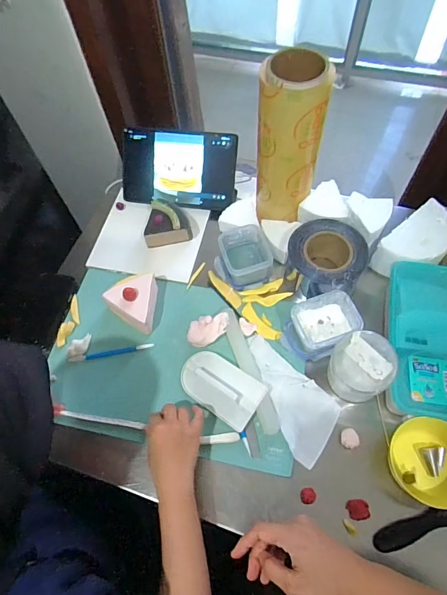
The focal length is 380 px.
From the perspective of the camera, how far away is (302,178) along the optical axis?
0.664 metres

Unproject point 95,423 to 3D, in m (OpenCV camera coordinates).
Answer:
(-0.206, 0.204, 0.614)

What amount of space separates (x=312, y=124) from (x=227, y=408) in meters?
0.450

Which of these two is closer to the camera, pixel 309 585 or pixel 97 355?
pixel 309 585

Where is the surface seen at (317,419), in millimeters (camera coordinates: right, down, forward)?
(146, 191, 596)

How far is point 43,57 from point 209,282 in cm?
60.0

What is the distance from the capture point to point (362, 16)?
183.5 cm

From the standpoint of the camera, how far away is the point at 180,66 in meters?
1.017

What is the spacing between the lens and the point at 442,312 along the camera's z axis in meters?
0.614

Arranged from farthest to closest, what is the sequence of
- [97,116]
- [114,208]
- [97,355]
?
1. [97,116]
2. [114,208]
3. [97,355]

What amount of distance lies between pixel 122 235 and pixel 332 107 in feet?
6.740

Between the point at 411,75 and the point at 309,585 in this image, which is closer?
the point at 309,585

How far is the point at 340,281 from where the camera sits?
639 millimetres

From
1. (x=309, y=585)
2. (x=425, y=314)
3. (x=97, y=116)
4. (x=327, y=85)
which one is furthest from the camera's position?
(x=97, y=116)

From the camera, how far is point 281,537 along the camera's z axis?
375 millimetres

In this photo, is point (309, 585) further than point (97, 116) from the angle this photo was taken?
No

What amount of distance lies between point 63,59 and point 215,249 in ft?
1.759

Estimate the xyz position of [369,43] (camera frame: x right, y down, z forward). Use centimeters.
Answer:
(73.6, -127.8, 191.2)

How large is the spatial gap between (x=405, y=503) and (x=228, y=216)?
1.870 feet

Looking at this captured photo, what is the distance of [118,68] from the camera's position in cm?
77.9

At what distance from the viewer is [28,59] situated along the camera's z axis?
79.9 centimetres

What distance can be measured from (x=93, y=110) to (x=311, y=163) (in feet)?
1.867

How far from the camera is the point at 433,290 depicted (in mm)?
621
